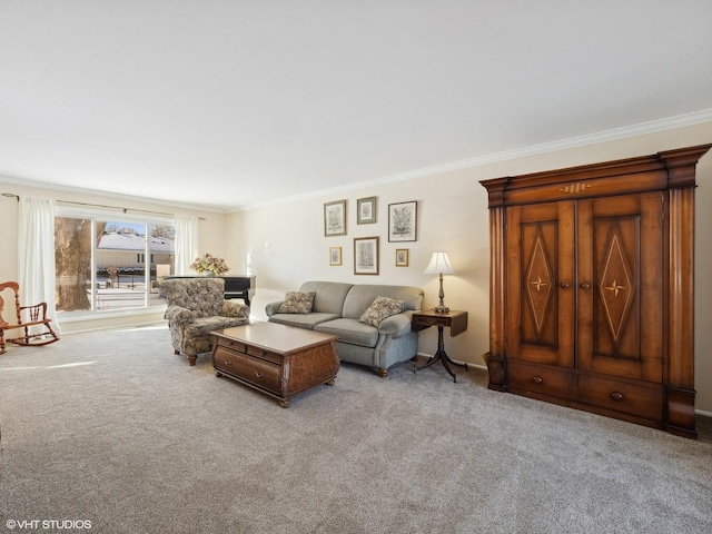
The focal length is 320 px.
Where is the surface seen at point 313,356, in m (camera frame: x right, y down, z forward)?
(-0.41, 0.85, 3.08)

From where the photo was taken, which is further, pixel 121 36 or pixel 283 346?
pixel 283 346

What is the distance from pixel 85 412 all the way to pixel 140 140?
2.57 metres

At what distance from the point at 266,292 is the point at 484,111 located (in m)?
5.19

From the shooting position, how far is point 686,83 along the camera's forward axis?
229cm

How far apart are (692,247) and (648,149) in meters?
1.18

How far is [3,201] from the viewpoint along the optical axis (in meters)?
4.85

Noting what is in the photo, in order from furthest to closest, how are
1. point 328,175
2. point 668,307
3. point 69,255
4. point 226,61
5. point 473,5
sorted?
point 69,255
point 328,175
point 668,307
point 226,61
point 473,5

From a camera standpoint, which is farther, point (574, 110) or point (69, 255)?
point (69, 255)

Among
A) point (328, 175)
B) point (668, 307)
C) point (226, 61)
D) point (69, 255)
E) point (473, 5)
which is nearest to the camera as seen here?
point (473, 5)

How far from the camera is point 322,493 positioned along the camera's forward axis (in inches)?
69.1

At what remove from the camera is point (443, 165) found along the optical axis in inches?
162

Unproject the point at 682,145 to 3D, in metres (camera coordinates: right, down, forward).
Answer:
(2.85, -1.06, 2.83)

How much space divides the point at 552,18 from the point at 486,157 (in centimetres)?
217

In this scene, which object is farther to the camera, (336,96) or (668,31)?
(336,96)

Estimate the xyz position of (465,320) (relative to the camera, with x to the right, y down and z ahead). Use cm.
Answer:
(129, 63, 381)

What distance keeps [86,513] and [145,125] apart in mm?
2901

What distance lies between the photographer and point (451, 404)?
2885mm

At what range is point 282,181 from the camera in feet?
16.3

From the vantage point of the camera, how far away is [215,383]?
11.0ft

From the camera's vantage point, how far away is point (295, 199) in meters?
5.99

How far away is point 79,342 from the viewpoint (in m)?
4.92

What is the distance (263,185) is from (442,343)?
360 centimetres
